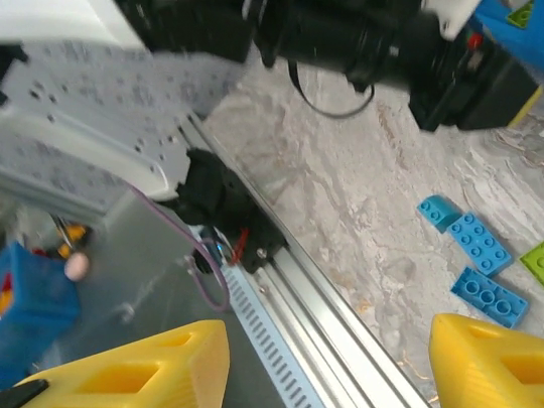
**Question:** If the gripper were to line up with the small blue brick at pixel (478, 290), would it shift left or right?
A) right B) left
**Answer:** A

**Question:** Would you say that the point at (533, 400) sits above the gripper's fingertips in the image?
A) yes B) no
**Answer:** B

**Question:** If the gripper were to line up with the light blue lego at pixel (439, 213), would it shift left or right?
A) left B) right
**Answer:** B

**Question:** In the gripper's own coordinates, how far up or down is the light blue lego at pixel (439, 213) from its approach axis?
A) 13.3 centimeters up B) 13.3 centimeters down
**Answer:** B

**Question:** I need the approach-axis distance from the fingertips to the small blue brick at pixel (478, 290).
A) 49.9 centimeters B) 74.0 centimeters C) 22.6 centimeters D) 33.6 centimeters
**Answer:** C

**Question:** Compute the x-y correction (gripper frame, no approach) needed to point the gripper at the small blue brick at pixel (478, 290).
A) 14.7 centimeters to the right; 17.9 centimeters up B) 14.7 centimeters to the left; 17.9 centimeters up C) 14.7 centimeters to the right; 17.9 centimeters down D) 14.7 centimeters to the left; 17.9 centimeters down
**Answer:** C

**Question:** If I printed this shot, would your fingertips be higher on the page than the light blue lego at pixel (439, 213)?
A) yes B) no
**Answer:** B

